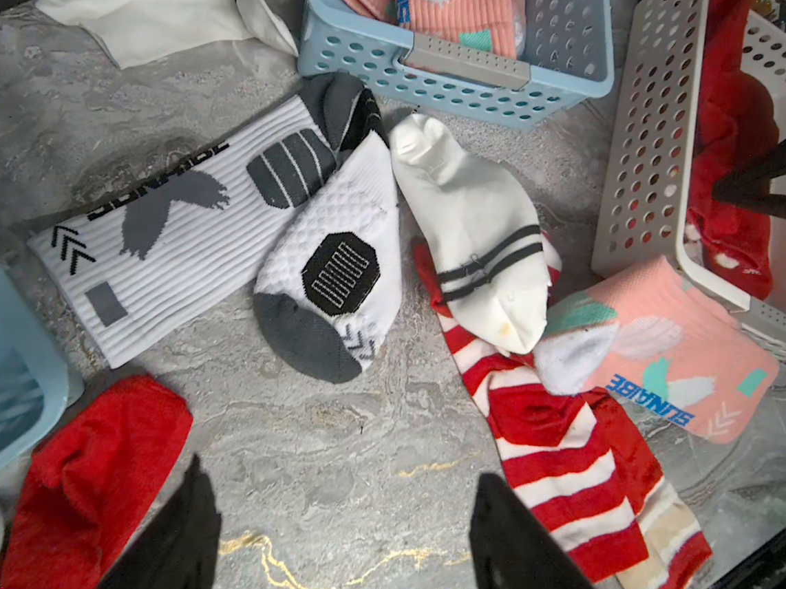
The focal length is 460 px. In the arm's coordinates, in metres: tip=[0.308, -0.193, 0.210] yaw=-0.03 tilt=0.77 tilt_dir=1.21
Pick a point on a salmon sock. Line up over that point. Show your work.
Salmon sock: pixel (667, 366)
Going straight down, the gripper lands at: (250, 416)
Offset right in the picture ≈ 0.277 m
Offset up in the picture ≈ 0.026 m
Picture right, in the arm's axes = (cos(yaw), sin(yaw)) = (cos(-0.03), sin(-0.03)) = (1.000, -0.030)
Picture up, in the arm's axes = (-sin(yaw), cos(yaw)) = (0.030, 1.000)
Move = offset right · picture right + offset up · picture up = 0.277 · (1.000, -0.030) + 0.026 · (0.030, 1.000) = (0.278, 0.018) m
Goal = tip + move = (0.308, -0.193) + (0.278, 0.018) = (0.586, -0.175) m
Length of the move = √(0.278² + 0.018²) = 0.279 m
Lined up before the move (within 0.02 m)? 0.279 ≥ 0.02, so no
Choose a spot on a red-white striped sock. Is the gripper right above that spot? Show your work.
Red-white striped sock: pixel (560, 464)
Going straight down, the gripper lands at: (250, 416)
Offset right in the picture ≈ 0.209 m
Offset up in the picture ≈ -0.035 m
Picture right, in the arm's axes = (cos(yaw), sin(yaw)) = (cos(-0.03), sin(-0.03)) = (1.000, -0.030)
Picture up, in the arm's axes = (-sin(yaw), cos(yaw)) = (0.030, 1.000)
Move = offset right · picture right + offset up · picture up = 0.209 · (1.000, -0.030) + (-0.035) · (0.030, 1.000) = (0.208, -0.041) m
Goal = tip + move = (0.308, -0.193) + (0.208, -0.041) = (0.516, -0.234) m
Length of the move = √(0.208² + (-0.041)²) = 0.212 m
Lined up (within 0.02 m)? 0.212 ≥ 0.02, so no
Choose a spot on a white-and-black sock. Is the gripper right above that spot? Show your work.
White-and-black sock: pixel (197, 235)
Going straight down, the gripper lands at: (250, 416)
Offset right in the picture ≈ -0.037 m
Offset up in the picture ≈ 0.102 m
Picture right, in the arm's axes = (cos(yaw), sin(yaw)) = (cos(-0.03), sin(-0.03)) = (1.000, -0.030)
Picture up, in the arm's axes = (-sin(yaw), cos(yaw)) = (0.030, 1.000)
Move = offset right · picture right + offset up · picture up = -0.037 · (1.000, -0.030) + 0.102 · (0.030, 1.000) = (-0.034, 0.103) m
Goal = tip + move = (0.308, -0.193) + (-0.034, 0.103) = (0.274, -0.090) m
Length of the move = √((-0.034)² + 0.103²) = 0.108 m
Lined up (within 0.02 m)? 0.108 ≥ 0.02, so no
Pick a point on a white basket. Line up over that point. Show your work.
White basket: pixel (648, 137)
Going straight down, the gripper lands at: (250, 416)
Offset right in the picture ≈ 0.291 m
Offset up in the picture ≈ 0.188 m
Picture right, in the arm's axes = (cos(yaw), sin(yaw)) = (cos(-0.03), sin(-0.03)) = (1.000, -0.030)
Picture up, in the arm's axes = (-sin(yaw), cos(yaw)) = (0.030, 1.000)
Move = offset right · picture right + offset up · picture up = 0.291 · (1.000, -0.030) + 0.188 · (0.030, 1.000) = (0.297, 0.179) m
Goal = tip + move = (0.308, -0.193) + (0.297, 0.179) = (0.605, -0.014) m
Length of the move = √(0.297² + 0.179²) = 0.347 m
Lined up before the move (within 0.02 m)? 0.347 ≥ 0.02, so no
